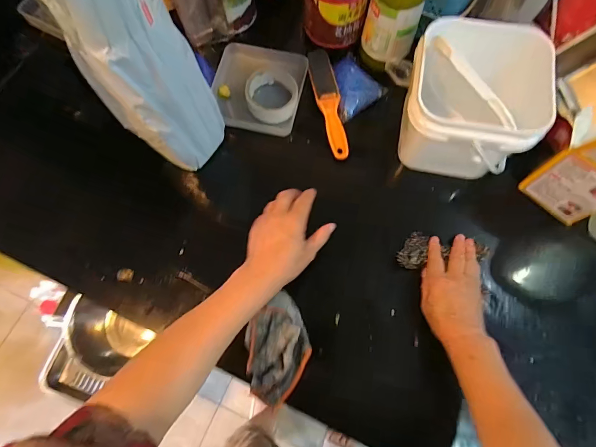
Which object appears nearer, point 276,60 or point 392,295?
point 392,295

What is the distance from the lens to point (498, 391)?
14.86 inches

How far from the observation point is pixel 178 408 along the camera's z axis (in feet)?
1.092

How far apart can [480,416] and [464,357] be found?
6.4 cm

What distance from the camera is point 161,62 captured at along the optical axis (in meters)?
0.378

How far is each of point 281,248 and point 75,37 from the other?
299mm

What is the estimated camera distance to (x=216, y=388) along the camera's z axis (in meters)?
1.156

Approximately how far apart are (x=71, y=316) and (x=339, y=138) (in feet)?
2.518

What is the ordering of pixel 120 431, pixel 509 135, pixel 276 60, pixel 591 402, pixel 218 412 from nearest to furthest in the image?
pixel 120 431 < pixel 509 135 < pixel 591 402 < pixel 276 60 < pixel 218 412

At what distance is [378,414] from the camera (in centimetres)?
48.1

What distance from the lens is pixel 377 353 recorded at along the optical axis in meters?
0.505

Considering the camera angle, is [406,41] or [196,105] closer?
[196,105]

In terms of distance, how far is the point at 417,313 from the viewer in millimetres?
504

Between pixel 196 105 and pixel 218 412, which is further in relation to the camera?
pixel 218 412

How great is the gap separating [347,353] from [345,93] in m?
0.431

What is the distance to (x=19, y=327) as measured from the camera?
123.0 centimetres

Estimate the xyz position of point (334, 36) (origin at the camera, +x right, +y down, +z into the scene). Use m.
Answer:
(0.063, -0.323, 0.603)

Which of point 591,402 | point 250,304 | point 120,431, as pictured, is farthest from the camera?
point 591,402

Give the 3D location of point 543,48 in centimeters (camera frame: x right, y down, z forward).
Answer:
(32.0, -22.9, 45.5)

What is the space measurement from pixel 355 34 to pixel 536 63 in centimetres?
28.8

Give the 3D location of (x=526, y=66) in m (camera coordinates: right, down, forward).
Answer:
(0.311, -0.215, 0.476)

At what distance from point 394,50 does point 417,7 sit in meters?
0.069

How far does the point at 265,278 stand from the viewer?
1.349 feet
